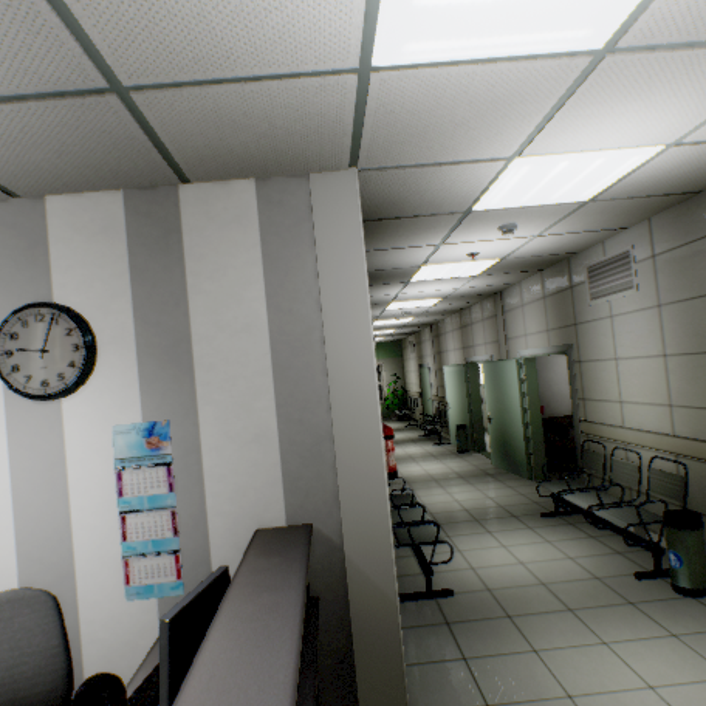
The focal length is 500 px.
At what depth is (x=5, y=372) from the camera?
2.84 meters

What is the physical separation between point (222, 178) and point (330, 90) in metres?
1.05

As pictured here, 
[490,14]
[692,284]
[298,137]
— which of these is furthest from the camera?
[692,284]

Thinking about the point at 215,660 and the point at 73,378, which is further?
the point at 73,378

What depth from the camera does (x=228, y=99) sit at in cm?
216

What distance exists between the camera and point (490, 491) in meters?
7.89

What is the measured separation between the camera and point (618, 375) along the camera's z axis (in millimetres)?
5680

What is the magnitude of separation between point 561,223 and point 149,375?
12.9 ft

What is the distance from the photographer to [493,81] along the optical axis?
224 centimetres

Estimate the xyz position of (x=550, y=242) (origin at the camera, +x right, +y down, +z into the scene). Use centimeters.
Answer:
(215, -121, 552)

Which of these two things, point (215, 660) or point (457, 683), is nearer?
point (215, 660)

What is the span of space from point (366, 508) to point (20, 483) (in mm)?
2058

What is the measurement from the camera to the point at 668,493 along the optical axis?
4.78 meters

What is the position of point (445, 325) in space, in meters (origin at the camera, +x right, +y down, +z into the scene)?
(2.45, -0.71, 13.39)

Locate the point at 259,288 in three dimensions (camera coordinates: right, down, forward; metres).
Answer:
(-0.57, -0.39, 3.00)

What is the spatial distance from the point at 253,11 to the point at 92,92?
814mm

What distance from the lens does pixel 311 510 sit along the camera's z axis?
2.95 meters

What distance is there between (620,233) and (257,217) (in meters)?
4.23

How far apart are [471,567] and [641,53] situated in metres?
4.46

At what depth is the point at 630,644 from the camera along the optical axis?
11.4ft

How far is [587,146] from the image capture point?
306cm

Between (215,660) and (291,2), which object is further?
(291,2)

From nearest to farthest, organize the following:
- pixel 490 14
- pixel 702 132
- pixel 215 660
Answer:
pixel 215 660, pixel 490 14, pixel 702 132
